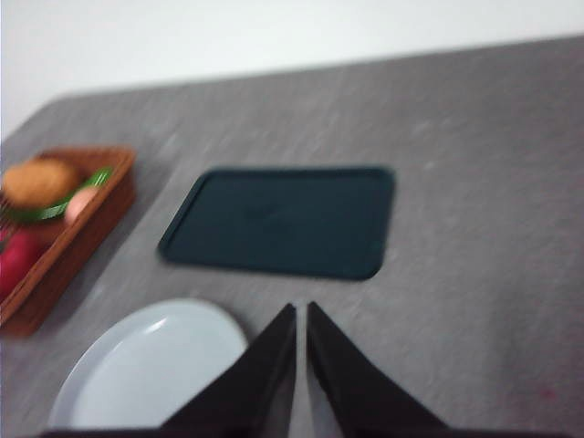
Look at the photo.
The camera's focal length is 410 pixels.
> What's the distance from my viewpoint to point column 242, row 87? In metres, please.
0.736m
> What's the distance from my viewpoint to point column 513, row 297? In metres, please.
0.349m
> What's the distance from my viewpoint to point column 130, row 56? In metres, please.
0.809m
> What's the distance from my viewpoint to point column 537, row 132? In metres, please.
0.473m
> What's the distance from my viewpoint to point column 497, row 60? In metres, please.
0.589m
